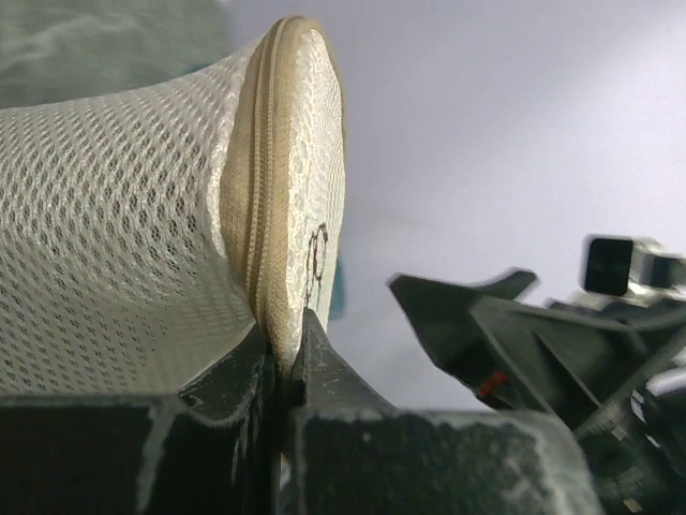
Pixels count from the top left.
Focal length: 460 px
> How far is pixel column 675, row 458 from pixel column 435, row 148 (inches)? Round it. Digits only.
19
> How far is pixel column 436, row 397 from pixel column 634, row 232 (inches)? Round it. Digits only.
13
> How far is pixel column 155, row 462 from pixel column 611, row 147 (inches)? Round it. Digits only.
28
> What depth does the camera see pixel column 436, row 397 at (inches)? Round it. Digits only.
27
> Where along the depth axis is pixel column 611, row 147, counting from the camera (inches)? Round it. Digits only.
25
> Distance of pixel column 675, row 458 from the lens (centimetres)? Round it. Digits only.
30
